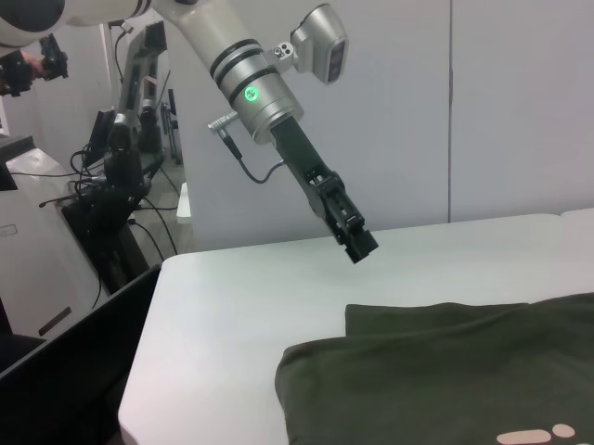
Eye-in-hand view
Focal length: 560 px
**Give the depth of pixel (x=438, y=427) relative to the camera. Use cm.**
39.8 centimeters.

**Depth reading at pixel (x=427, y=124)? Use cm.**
83.2 centimeters.

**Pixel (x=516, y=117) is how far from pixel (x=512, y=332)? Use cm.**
44.4 centimeters.

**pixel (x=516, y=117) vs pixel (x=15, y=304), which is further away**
Pixel (x=15, y=304).

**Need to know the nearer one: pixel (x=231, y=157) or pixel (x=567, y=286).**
Pixel (x=567, y=286).

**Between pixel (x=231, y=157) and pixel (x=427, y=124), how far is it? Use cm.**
29.2 centimeters.

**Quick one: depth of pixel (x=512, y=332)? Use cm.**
50.6 centimeters.

